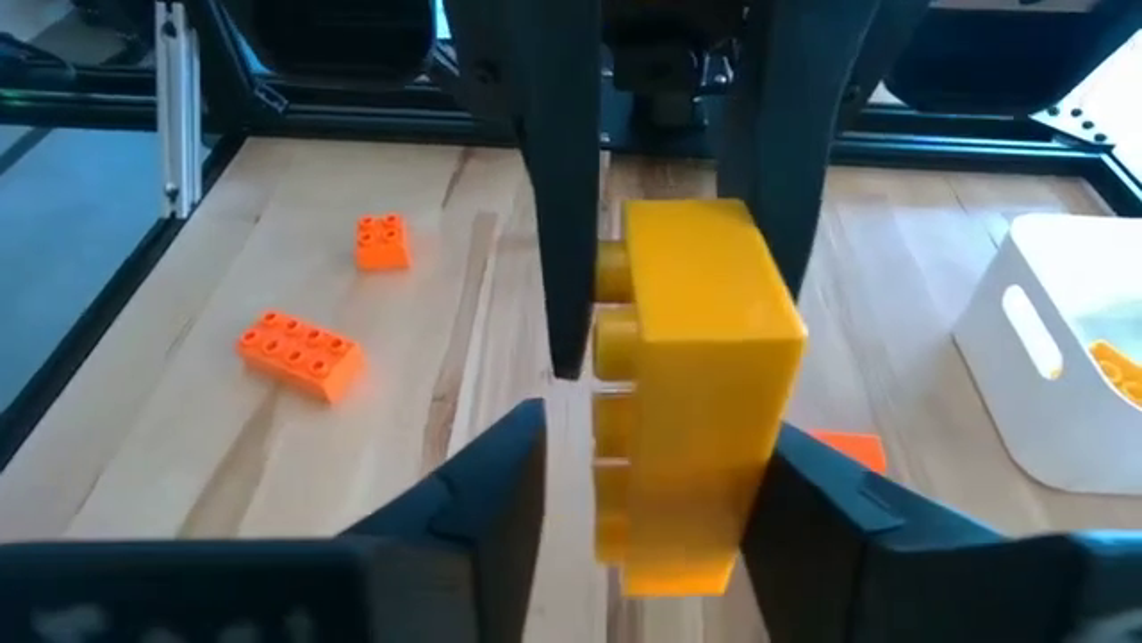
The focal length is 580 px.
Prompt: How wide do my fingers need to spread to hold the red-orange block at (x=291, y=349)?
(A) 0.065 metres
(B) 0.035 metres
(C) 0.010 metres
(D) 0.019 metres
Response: B

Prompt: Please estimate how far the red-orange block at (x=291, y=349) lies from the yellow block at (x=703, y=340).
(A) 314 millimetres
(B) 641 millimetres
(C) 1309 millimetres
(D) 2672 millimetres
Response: A

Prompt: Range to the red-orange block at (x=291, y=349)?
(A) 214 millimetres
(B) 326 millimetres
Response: B

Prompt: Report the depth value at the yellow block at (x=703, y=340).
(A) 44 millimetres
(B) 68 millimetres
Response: B

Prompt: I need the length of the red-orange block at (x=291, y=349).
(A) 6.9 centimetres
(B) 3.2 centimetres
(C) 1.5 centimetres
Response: A

